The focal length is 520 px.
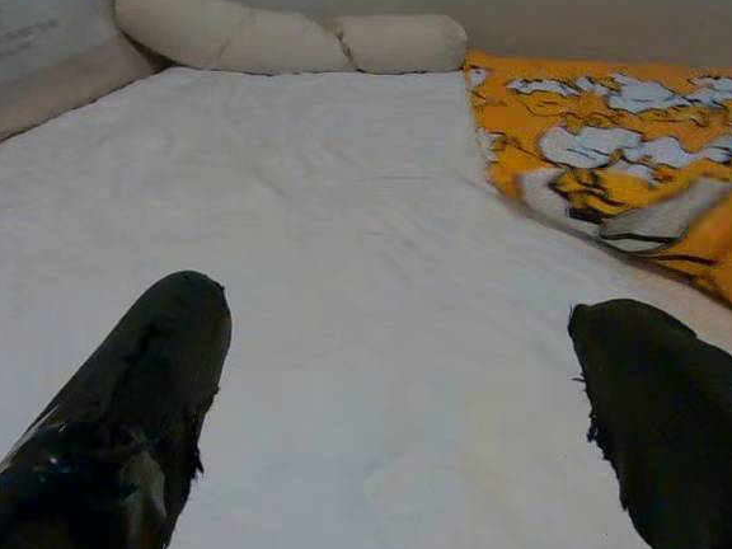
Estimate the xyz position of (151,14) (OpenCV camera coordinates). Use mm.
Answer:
(-429, -521, 1030)

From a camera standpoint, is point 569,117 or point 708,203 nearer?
point 708,203

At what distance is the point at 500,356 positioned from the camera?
393 millimetres

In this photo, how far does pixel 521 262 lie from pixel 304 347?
0.742ft

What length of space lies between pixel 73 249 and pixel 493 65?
2.748 ft

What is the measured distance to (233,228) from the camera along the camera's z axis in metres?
0.550

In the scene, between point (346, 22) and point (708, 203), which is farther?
point (346, 22)

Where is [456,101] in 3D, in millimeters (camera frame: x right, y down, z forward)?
(156, -296, 887)

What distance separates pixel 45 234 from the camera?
541mm

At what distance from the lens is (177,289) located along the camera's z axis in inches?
3.58

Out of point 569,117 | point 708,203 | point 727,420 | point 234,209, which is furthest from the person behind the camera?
point 569,117

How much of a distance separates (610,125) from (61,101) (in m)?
0.891

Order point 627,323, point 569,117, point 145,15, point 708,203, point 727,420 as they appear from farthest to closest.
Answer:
point 145,15
point 569,117
point 708,203
point 627,323
point 727,420

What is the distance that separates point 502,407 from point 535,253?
20.0 centimetres

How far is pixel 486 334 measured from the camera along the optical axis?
413 millimetres

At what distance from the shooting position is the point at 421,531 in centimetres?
28.6

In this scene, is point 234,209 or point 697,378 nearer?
point 697,378

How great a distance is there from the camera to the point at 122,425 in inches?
2.43

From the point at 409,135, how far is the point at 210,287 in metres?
0.705

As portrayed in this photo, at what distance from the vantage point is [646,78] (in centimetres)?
95.9

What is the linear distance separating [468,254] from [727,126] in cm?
54.2

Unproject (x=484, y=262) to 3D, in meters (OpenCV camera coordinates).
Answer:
(0.113, -0.011, 0.494)

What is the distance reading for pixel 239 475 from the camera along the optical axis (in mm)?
312
